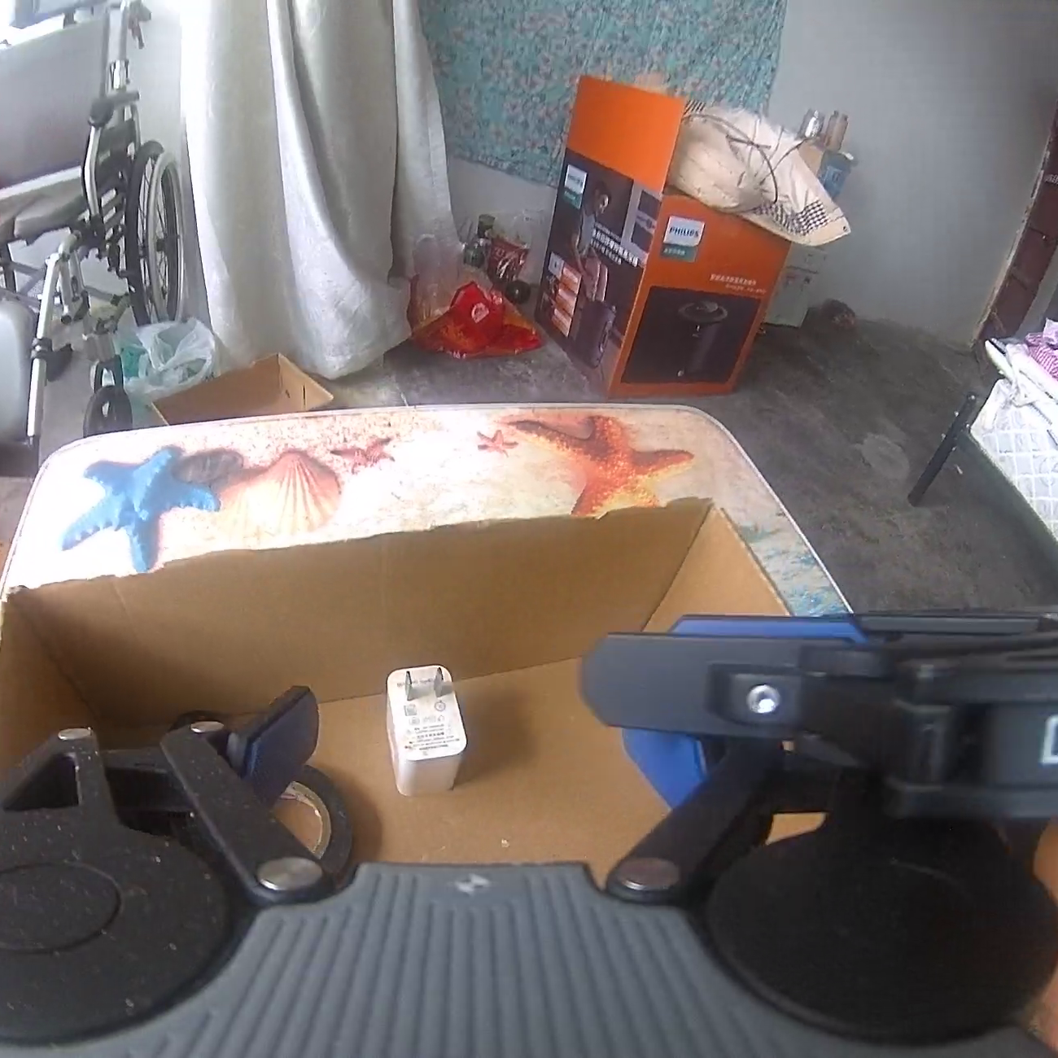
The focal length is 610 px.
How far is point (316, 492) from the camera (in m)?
0.409
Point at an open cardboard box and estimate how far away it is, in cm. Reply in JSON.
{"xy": [334, 587], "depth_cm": 25.0}
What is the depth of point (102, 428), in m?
1.025
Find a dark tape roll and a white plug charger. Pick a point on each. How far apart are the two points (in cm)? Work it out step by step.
Dark tape roll: at (323, 805), depth ≈ 25.3 cm
White plug charger: at (425, 730), depth ≈ 24.9 cm
Offset in the image plane ≈ 6.1 cm
Depth offset = 25.3 - 24.9 = 0.4 cm
Distance = √(offset in the image plane² + depth offset²) = √(6.1² + 0.4²) = 6.1 cm
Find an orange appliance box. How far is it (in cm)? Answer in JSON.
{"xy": [660, 276], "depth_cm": 119.2}
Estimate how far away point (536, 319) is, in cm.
167.4
